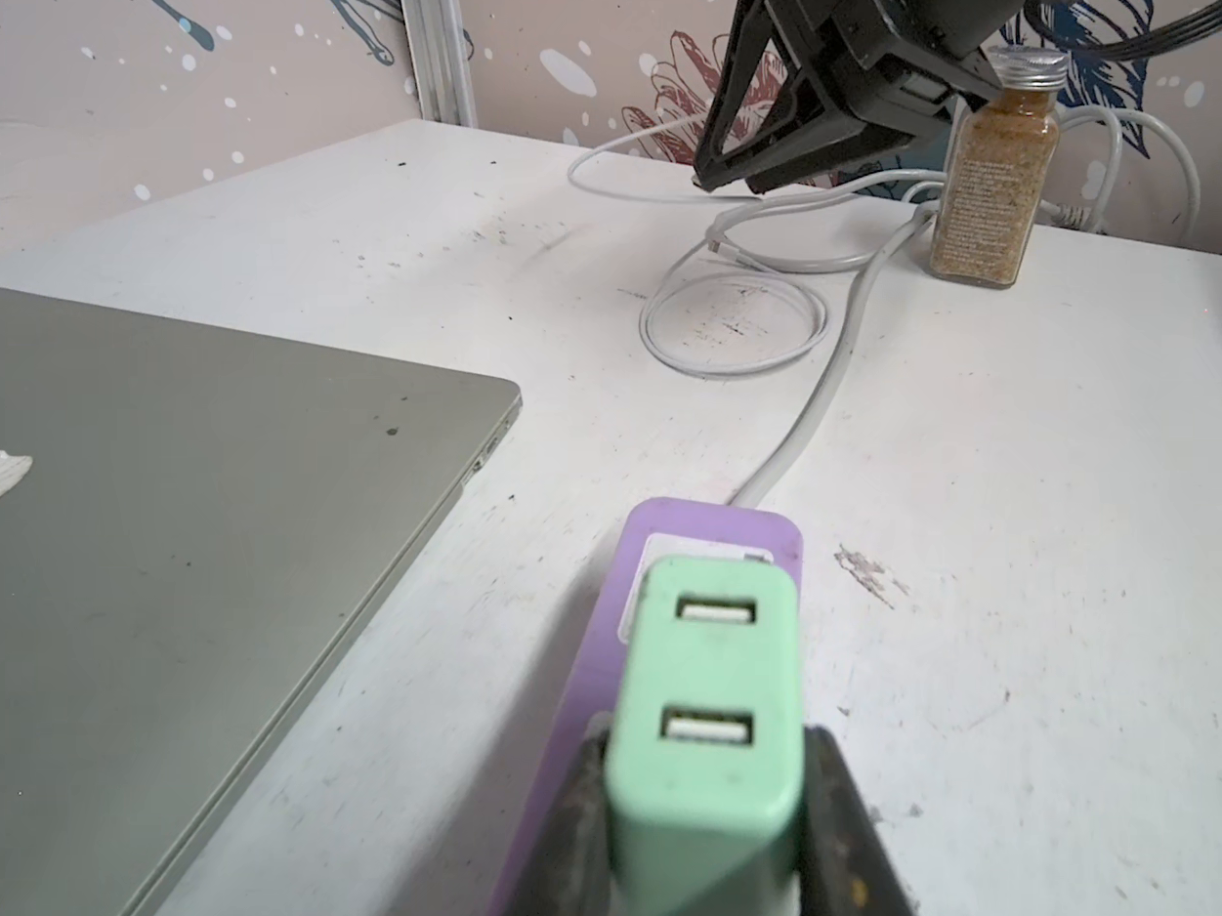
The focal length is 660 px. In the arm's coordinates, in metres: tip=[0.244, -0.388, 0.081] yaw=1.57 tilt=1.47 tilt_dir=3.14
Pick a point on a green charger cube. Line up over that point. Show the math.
Green charger cube: at (708, 709)
Spot straight below the gripper: (689, 762)
Gap right in the picture ≈ 0.003 m
Gap up in the picture ≈ -0.001 m
Picture right, in the arm's axes = (cos(yaw), sin(yaw)) = (cos(1.57), sin(1.57)) = (0.001, 1.000)
Picture up, in the arm's axes = (-sin(yaw), cos(yaw)) = (-1.000, 0.001)
Move = gap right · picture right + gap up · picture up = 0.003 · (0.001, 1.000) + (-0.001) · (-1.000, 0.001) = (0.001, 0.003) m
Target = tip + move = (0.244, -0.388) + (0.001, 0.003) = (0.245, -0.385) m
Length of the move = √(0.001² + 0.003²) = 0.003 m
Already lined up (within 0.02 m)? 0.003 < 0.02, so yes
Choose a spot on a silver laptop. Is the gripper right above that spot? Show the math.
Silver laptop: at (38, 673)
Spot straight below the gripper: (689, 762)
Gap right in the picture ≈ -0.165 m
Gap up in the picture ≈ 0.052 m
Picture right, in the arm's axes = (cos(yaw), sin(yaw)) = (cos(1.57), sin(1.57)) = (0.001, 1.000)
Picture up, in the arm's axes = (-sin(yaw), cos(yaw)) = (-1.000, 0.001)
Move = gap right · picture right + gap up · picture up = -0.165 · (0.001, 1.000) + 0.052 · (-1.000, 0.001) = (-0.052, -0.165) m
Target = tip + move = (0.244, -0.388) + (-0.052, -0.165) = (0.192, -0.553) m
Length of the move = √((-0.052)² + (-0.165)²) = 0.173 m
Lined up (within 0.02 m)? 0.173 ≥ 0.02, so no
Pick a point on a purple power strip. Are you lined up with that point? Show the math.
Purple power strip: at (669, 526)
Spot straight below the gripper: (689, 762)
Gap right in the picture ≈ -0.004 m
Gap up in the picture ≈ 0.075 m
Picture right, in the arm's axes = (cos(yaw), sin(yaw)) = (cos(1.57), sin(1.57)) = (0.001, 1.000)
Picture up, in the arm's axes = (-sin(yaw), cos(yaw)) = (-1.000, 0.001)
Move = gap right · picture right + gap up · picture up = -0.004 · (0.001, 1.000) + 0.075 · (-1.000, 0.001) = (-0.075, -0.004) m
Target = tip + move = (0.244, -0.388) + (-0.075, -0.004) = (0.169, -0.392) m
Length of the move = √((-0.075)² + (-0.004)²) = 0.075 m
Lined up (within 0.02 m)? 0.075 ≥ 0.02, so no
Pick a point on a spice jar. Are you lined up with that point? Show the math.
Spice jar: at (1001, 151)
Spot straight below the gripper: (689, 762)
Gap right in the picture ≈ 0.164 m
Gap up in the picture ≈ 0.298 m
Picture right, in the arm's axes = (cos(yaw), sin(yaw)) = (cos(1.57), sin(1.57)) = (0.001, 1.000)
Picture up, in the arm's axes = (-sin(yaw), cos(yaw)) = (-1.000, 0.001)
Move = gap right · picture right + gap up · picture up = 0.164 · (0.001, 1.000) + 0.298 · (-1.000, 0.001) = (-0.298, 0.164) m
Target = tip + move = (0.244, -0.388) + (-0.298, 0.164) = (-0.054, -0.224) m
Length of the move = √((-0.298)² + 0.164²) = 0.340 m
Lined up (within 0.02 m)? 0.340 ≥ 0.02, so no
